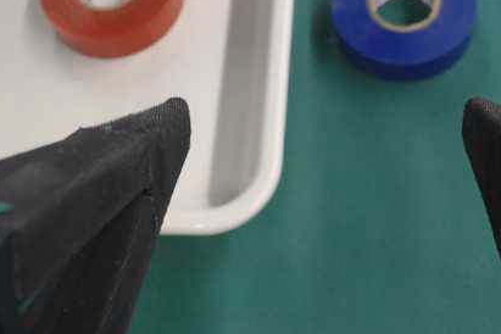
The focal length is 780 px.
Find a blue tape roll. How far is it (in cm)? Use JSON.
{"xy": [395, 53], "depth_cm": 38.6}
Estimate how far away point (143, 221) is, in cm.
14.1
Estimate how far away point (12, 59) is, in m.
0.426
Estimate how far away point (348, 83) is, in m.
0.401
